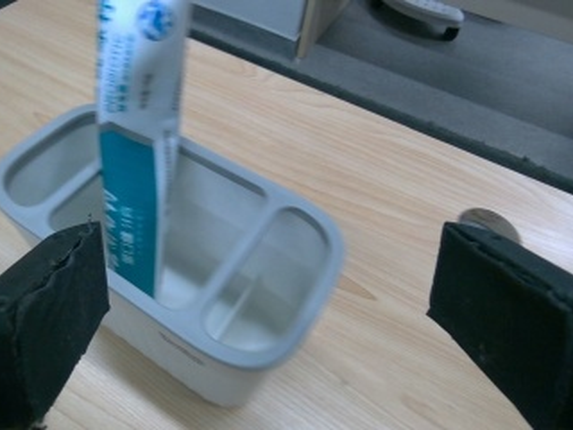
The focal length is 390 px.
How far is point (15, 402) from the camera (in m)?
0.06
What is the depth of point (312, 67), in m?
1.42
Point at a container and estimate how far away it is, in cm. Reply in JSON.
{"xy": [201, 318], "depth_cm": 13.8}
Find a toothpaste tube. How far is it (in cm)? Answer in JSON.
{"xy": [142, 24], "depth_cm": 13.0}
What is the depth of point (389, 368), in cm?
24.4
